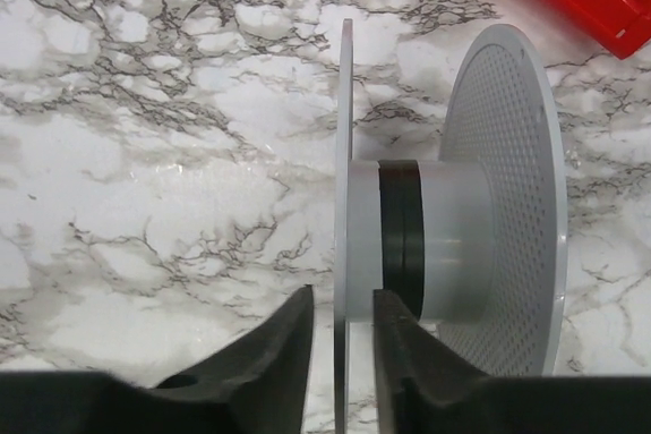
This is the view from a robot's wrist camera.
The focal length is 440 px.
How far do I need to slide sideways to line up with the red tray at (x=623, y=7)? In inches, please. A rough figure will do.
Right 7 in
If the jaws kept going straight ahead, would they pass within 1 in of the grey spool at (x=494, y=192)? Write 1 for yes and 0 for no.
0
whats the distance to the white perforated disc at (x=502, y=121) from the gripper fingers
In inches, please. A rough figure will do.
~4 in
